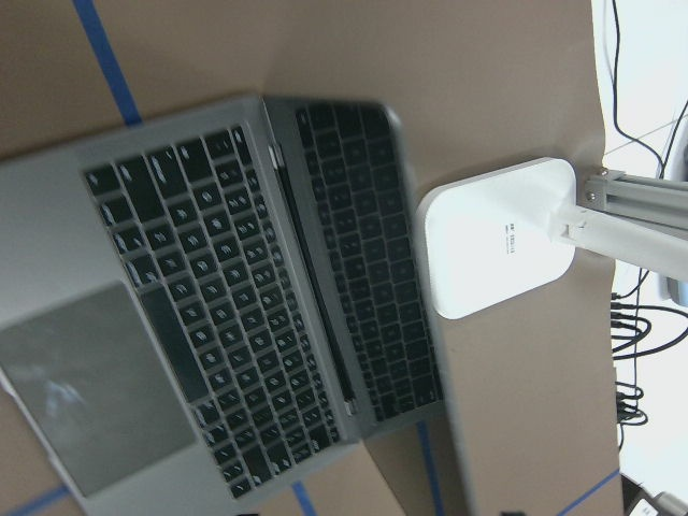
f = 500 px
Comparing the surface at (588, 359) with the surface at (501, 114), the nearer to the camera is the surface at (501, 114).
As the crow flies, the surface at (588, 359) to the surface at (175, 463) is 0.449 m.
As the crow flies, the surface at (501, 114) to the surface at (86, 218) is 0.331 m.
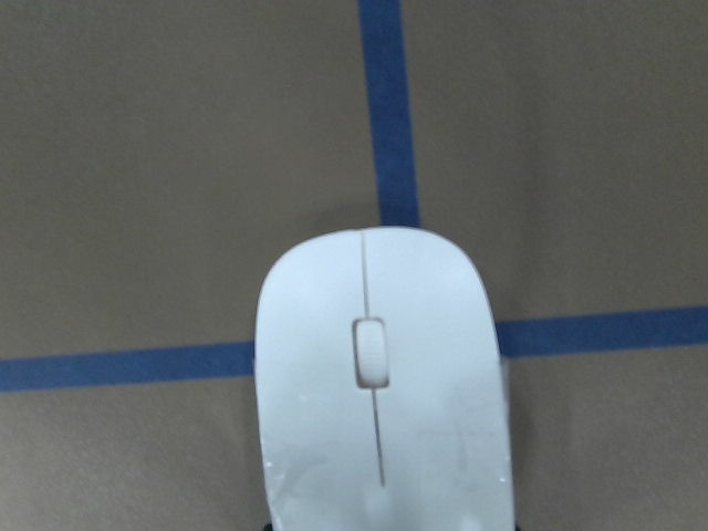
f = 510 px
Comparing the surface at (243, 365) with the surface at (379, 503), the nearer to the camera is the surface at (379, 503).
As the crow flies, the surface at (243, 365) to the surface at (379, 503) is 0.057 m.
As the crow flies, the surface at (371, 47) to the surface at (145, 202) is 0.078 m.
